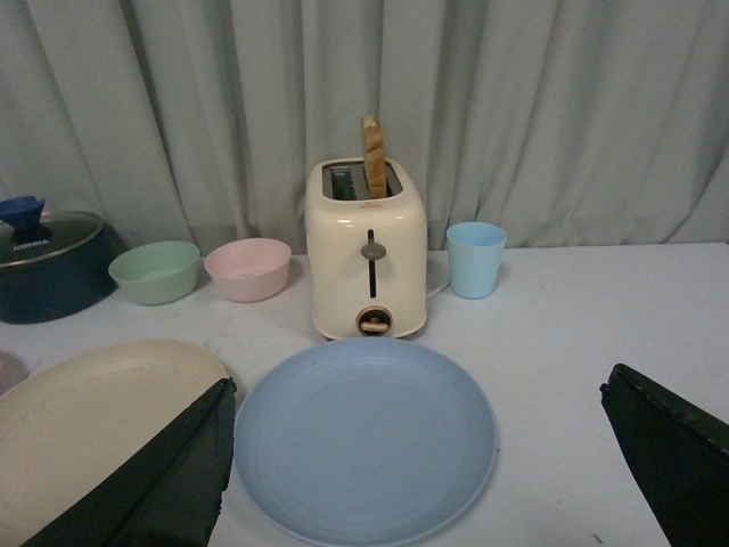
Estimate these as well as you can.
How much is the distance from the spot at (294, 452) to the blue plate at (365, 438)?
A: 20 millimetres
B: 35 millimetres
C: 63 millimetres
C: 63 millimetres
What's the 3D distance the spot at (574, 303) to the beige plate at (92, 423)?
A: 572 millimetres
B: 296 millimetres
C: 1104 millimetres
D: 153 millimetres
A: 572 millimetres
What's the camera depth reading for the spot at (240, 242)?
A: 676 millimetres
B: 1100 millimetres
A: 676 millimetres
Need depth of the spot at (40, 197) from the camera.
A: 201 millimetres
B: 649 millimetres
C: 361 millimetres
B: 649 millimetres
